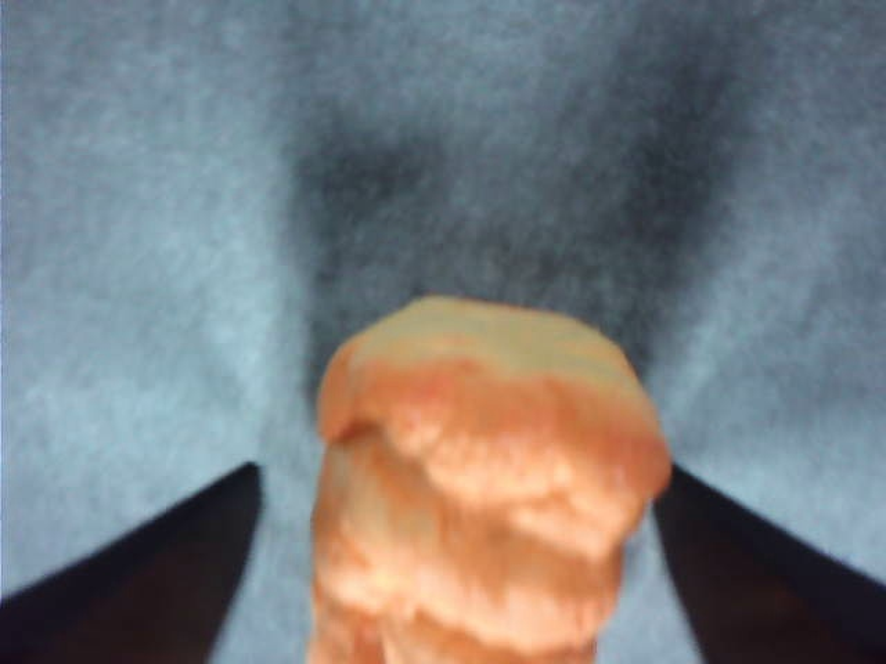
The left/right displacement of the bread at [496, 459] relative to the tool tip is 0.2 inches right.
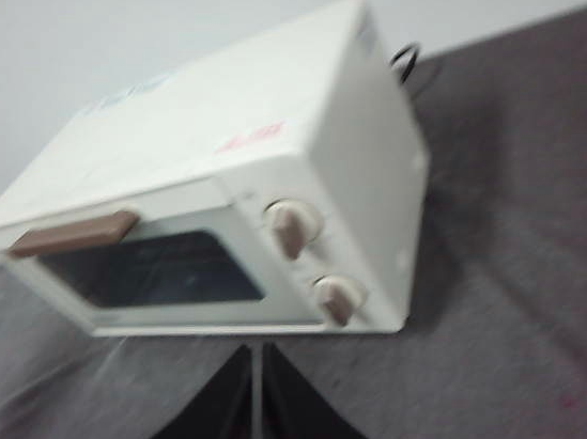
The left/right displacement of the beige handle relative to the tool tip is 4.0 inches left.
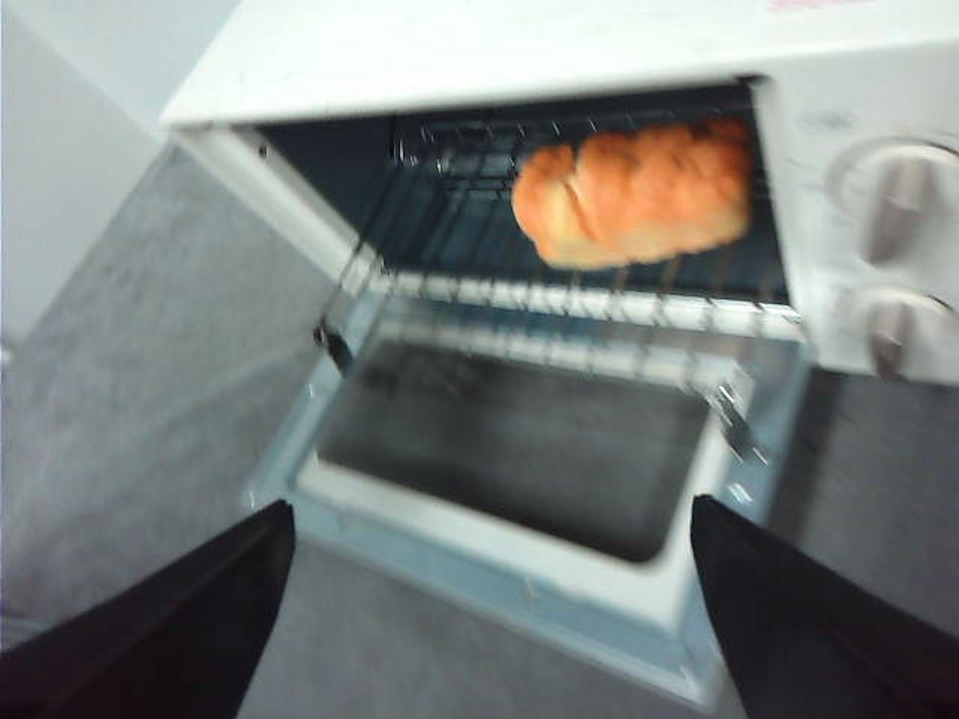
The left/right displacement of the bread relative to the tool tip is 2.6 inches right.
